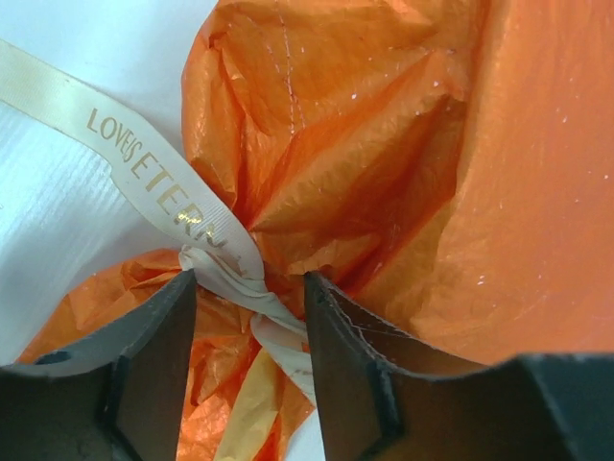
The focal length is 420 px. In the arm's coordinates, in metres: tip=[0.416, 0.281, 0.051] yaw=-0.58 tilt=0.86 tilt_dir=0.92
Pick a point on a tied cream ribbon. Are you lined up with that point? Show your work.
Tied cream ribbon: at (154, 178)
Where the gripper would land if lowered vertically: (248, 278)
Error right in the image ≈ -0.032 m
Error up in the image ≈ 0.035 m
Image right, in the arm's axes = (cos(yaw), sin(yaw)) = (cos(-0.58), sin(-0.58)) = (0.836, -0.548)
Image up, in the arm's axes = (-sin(yaw), cos(yaw)) = (0.548, 0.836)
Move = error right × image right + error up × image up = -0.032 × (0.836, -0.548) + 0.035 × (0.548, 0.836) = (-0.008, 0.047) m
Target = tip + move = (0.416, 0.281) + (-0.008, 0.047) = (0.408, 0.328) m
Distance to move = √((-0.008)² + 0.047²) = 0.048 m
Lined up (within 0.02 m)? 0.048 ≥ 0.02, so no
